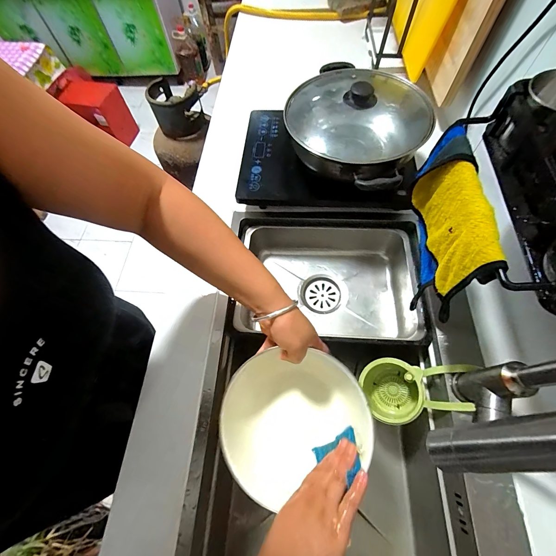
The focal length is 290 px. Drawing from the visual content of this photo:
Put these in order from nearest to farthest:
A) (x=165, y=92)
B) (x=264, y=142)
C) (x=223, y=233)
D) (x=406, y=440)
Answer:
1. (x=223, y=233)
2. (x=406, y=440)
3. (x=264, y=142)
4. (x=165, y=92)

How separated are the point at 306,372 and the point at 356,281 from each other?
26.6cm

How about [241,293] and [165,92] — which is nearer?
[241,293]

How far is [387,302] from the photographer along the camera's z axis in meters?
0.602

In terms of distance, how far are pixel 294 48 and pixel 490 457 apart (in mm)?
1282

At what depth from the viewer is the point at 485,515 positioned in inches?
14.56

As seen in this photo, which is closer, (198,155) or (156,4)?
(198,155)

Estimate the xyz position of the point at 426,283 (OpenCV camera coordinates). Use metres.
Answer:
(0.221, 0.009, 0.424)

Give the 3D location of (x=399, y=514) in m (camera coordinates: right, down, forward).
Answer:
(0.224, 0.439, 0.529)

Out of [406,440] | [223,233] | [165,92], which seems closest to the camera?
[223,233]

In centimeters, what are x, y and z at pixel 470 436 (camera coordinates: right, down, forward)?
(10.4, 8.5, 15.3)

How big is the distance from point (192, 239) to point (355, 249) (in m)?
0.406

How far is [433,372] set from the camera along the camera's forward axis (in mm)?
456

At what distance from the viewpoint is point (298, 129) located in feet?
1.681

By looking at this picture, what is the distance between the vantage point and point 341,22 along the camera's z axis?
920mm

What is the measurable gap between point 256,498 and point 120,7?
276.0 cm

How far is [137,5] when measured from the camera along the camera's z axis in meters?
1.870

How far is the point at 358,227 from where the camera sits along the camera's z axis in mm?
594

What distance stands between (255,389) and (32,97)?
420mm

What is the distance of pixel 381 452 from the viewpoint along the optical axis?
578 millimetres

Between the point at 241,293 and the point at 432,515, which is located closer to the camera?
the point at 241,293

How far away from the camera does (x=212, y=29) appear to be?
212.0 centimetres

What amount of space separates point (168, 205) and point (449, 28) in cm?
78.7
